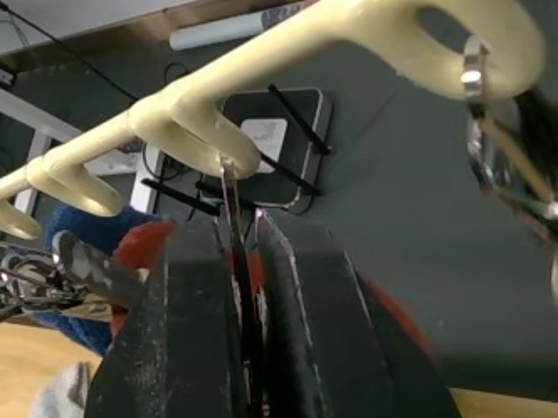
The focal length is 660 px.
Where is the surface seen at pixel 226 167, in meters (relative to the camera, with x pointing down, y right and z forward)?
(-0.007, -0.009, 0.105)

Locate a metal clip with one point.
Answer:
[234,256]

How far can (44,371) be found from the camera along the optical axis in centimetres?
49.0

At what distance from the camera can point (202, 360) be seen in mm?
66

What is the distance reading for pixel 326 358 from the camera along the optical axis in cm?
6.7

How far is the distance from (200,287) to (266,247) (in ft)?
0.055

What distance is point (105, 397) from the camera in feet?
0.218

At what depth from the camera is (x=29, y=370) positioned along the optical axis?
502mm

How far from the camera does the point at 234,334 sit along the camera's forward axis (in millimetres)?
70

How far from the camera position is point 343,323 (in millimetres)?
72

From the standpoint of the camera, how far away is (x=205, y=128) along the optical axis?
101 mm

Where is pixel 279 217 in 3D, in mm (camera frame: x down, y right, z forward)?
(1, 0, 91)
